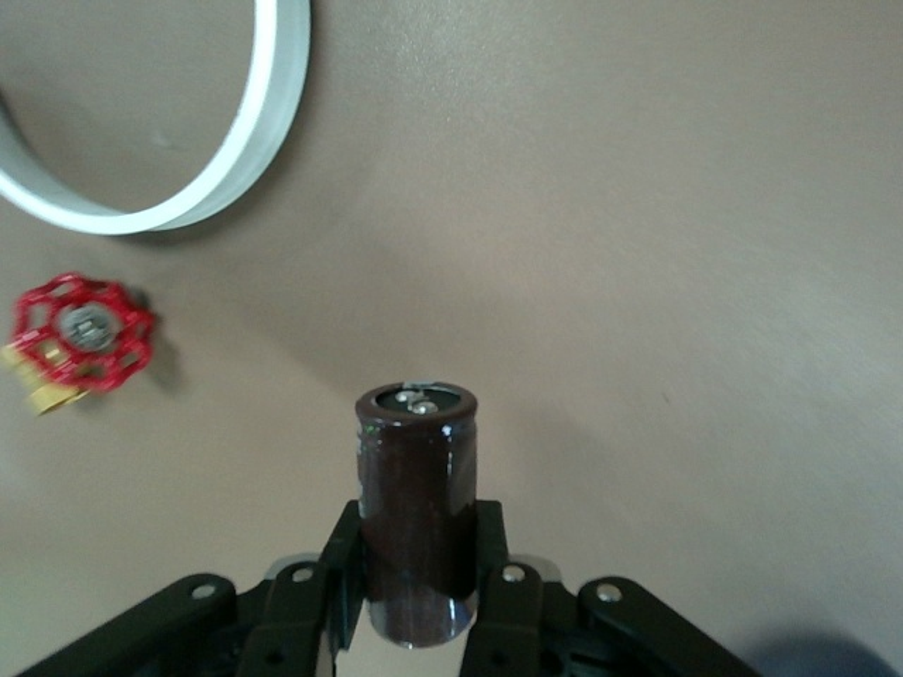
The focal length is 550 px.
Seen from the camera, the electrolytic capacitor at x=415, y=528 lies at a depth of 12.6 cm.
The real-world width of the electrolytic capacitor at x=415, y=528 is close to 2.9 cm.
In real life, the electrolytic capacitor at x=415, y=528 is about 6.5 cm long.
